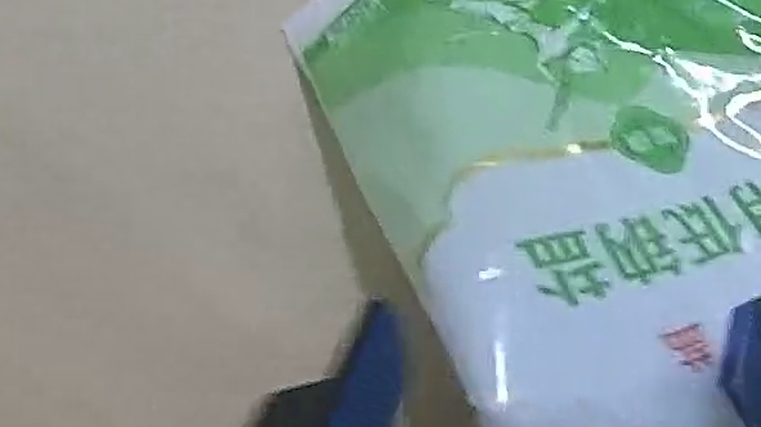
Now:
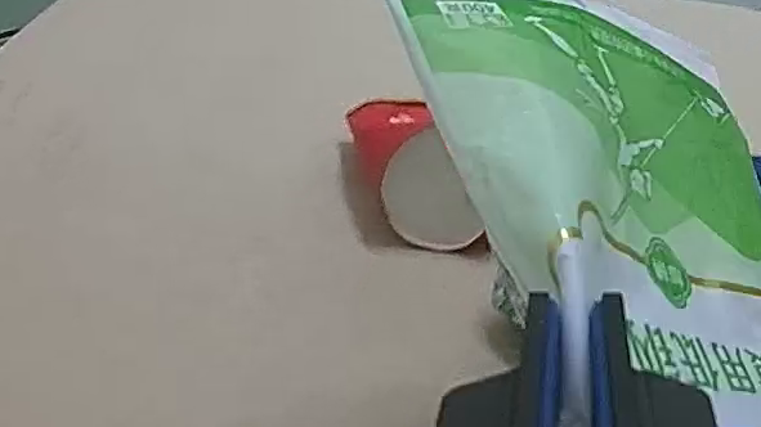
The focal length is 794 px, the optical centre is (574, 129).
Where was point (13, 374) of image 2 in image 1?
[60, 98]
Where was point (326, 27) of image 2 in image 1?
out of view
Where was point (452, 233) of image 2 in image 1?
out of view
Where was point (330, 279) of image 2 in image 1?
out of view
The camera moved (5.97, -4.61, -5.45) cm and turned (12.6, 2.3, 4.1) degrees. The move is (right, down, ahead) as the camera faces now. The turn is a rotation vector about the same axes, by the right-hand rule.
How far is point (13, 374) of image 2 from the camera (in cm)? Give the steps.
Match in image 1: (60, 98)
Lens distortion: too large to triangulate
Estimated depth: about 20.7 cm
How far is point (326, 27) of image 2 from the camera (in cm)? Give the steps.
Match in image 1: out of view, so can't triangulate
Estimated depth: about 47.8 cm
